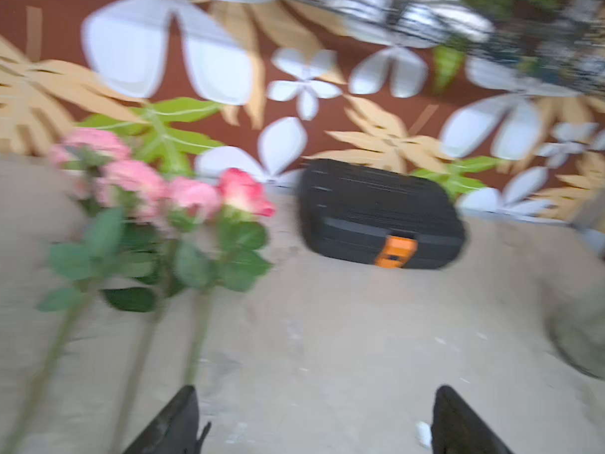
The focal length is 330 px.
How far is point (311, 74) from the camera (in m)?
0.45
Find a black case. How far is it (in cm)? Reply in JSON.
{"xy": [360, 204], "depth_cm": 45.2}
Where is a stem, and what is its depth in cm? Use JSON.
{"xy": [38, 383], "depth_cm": 27.4}
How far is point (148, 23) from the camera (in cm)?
37.5
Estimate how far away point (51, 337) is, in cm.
30.0
